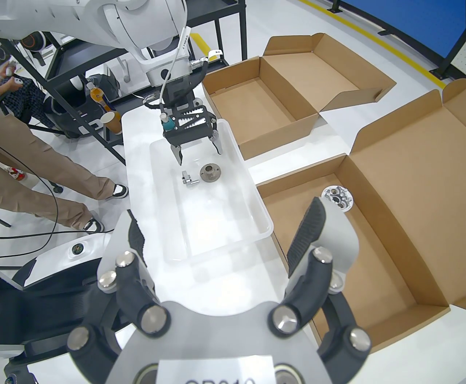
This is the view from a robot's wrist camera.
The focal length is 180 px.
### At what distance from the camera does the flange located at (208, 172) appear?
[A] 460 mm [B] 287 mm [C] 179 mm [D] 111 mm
A

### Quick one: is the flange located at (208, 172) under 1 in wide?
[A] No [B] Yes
A

